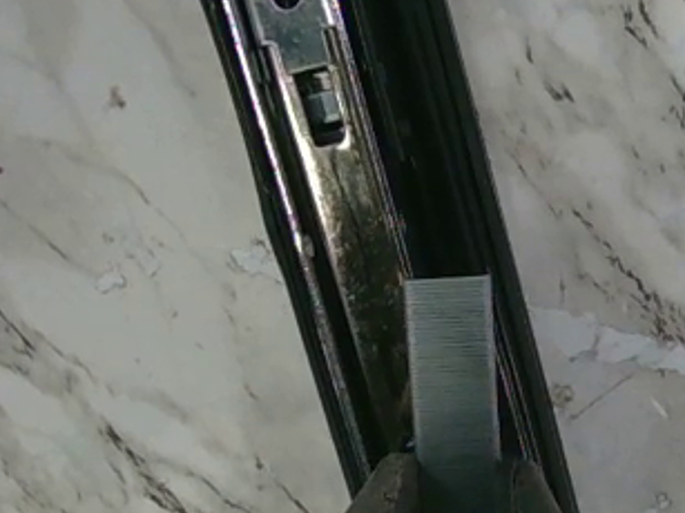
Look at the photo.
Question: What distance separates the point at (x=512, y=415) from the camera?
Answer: The point at (x=512, y=415) sits about 15.9 centimeters away.

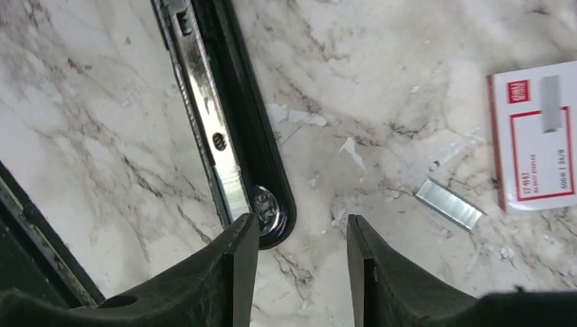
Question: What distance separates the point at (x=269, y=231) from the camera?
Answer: The point at (x=269, y=231) sits about 21.9 centimeters away.

